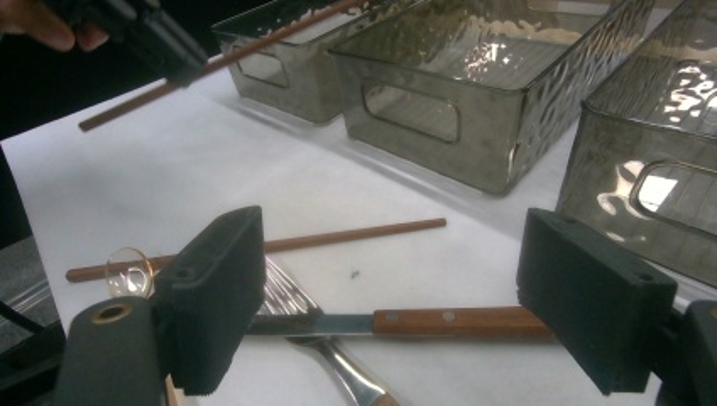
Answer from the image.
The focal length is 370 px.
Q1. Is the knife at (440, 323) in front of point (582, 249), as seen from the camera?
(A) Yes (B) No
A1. (B)

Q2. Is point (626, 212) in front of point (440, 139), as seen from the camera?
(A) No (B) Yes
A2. (B)

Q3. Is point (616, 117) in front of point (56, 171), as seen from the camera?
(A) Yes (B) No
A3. (A)

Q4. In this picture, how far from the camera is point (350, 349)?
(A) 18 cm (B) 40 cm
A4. (A)

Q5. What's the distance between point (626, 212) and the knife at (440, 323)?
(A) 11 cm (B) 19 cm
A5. (A)

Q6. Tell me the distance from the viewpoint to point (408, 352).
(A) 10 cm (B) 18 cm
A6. (B)

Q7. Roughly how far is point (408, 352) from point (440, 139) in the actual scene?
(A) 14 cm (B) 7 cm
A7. (A)

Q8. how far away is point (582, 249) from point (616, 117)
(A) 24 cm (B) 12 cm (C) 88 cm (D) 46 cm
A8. (B)

